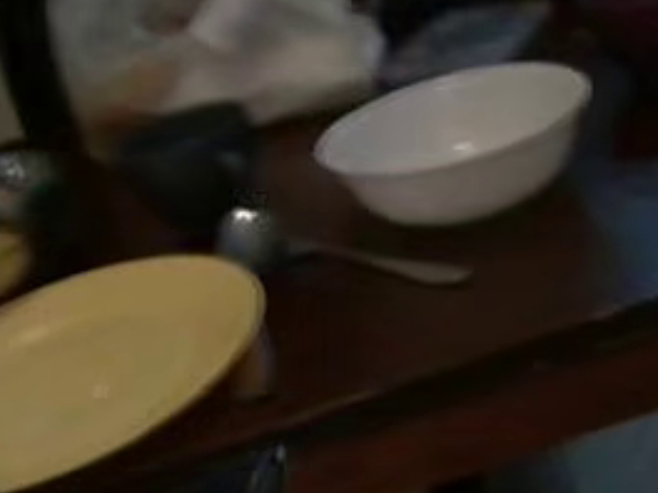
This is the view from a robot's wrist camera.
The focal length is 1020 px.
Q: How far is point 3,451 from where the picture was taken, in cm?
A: About 46.4 centimetres
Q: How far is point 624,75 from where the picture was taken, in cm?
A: About 66.8 centimetres
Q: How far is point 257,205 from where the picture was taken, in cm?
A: About 64.5 centimetres
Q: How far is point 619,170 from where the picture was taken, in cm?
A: About 53.8 centimetres
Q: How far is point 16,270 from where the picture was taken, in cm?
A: About 58.7 centimetres
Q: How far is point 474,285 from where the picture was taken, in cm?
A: About 47.2 centimetres
